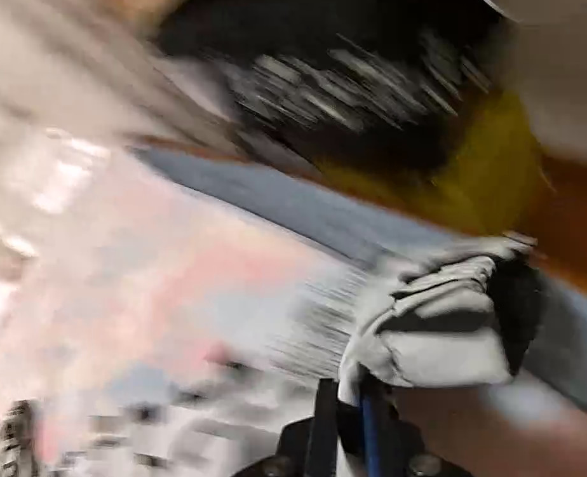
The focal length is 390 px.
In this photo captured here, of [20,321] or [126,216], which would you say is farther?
[20,321]

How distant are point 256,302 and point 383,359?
192 millimetres

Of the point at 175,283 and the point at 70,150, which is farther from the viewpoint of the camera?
the point at 70,150

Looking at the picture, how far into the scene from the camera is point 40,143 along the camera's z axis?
3.686 ft

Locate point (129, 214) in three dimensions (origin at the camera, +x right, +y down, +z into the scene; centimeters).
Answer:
(-27.7, -4.6, 61.9)

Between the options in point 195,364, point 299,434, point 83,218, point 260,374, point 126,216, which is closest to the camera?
point 299,434

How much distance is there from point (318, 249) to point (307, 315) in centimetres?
5.5

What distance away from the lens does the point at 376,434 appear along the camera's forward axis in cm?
8.7

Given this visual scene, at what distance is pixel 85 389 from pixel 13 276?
1.08 metres

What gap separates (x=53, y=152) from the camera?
3.821 ft

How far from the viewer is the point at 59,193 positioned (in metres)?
1.22

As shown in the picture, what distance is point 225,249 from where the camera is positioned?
36.4cm

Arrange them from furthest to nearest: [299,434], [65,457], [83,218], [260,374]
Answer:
[83,218]
[65,457]
[260,374]
[299,434]

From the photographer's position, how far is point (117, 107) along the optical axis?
104.8cm

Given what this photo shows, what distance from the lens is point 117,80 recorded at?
1.04 metres

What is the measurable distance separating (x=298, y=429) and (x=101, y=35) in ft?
4.21

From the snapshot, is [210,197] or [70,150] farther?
[70,150]

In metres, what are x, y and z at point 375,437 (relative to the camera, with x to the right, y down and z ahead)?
(0.019, 0.049, 0.085)

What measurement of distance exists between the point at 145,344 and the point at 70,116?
3.327ft

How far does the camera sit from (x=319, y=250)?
29.0cm

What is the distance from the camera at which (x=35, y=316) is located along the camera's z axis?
0.77 metres

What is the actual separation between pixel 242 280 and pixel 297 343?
91 millimetres

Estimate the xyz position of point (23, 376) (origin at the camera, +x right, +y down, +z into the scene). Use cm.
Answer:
(-59.7, 26.7, 65.3)
